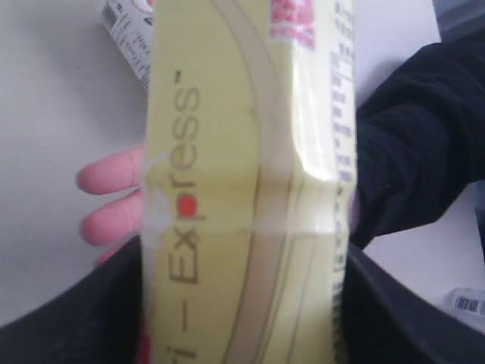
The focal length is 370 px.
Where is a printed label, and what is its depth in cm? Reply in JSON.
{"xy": [127, 34], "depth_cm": 27.9}
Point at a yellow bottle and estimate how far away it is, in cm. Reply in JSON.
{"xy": [242, 174], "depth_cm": 8.2}
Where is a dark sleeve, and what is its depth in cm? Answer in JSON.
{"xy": [424, 136], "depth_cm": 36.8}
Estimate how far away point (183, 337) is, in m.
0.08
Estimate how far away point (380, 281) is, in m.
0.09
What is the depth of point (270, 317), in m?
0.08
